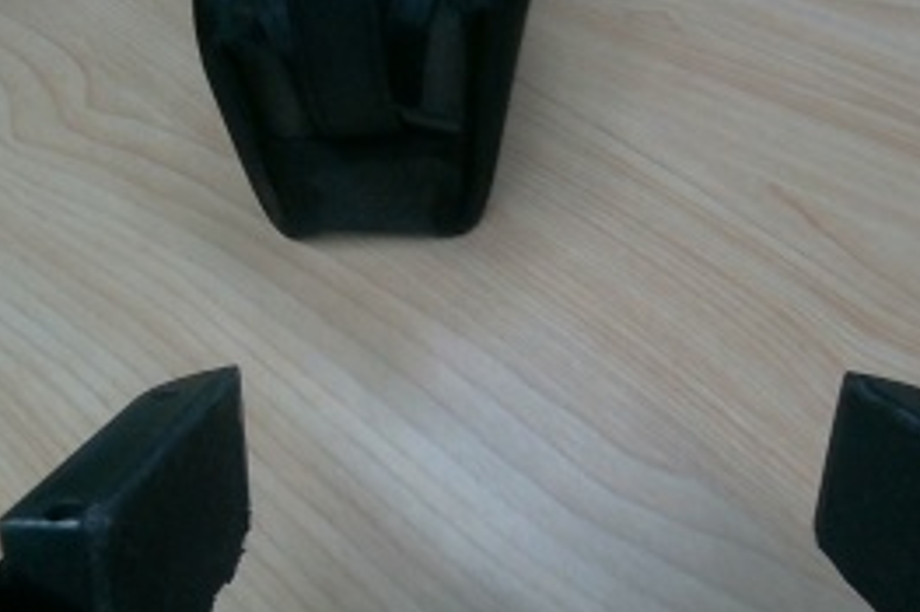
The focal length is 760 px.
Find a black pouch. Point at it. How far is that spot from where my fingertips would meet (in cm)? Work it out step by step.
Where the fingertips would meet: at (517, 424), depth ≈ 11.2 cm
Black pouch: at (362, 85), depth ≈ 16.6 cm
Forward = object depth - fingertip depth = 16.6 - 11.2 = 5.4 cm
Right of the fingertips ≈ -3.0 cm
Down from the fingertips ≈ -7.1 cm
Straight-line distance = √(forward² + right² + down²) = √(5.4² + (-3.0)² + (-7.1)²) = 9.4 cm
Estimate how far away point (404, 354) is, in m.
0.182
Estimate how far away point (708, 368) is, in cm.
17.6
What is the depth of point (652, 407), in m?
0.170
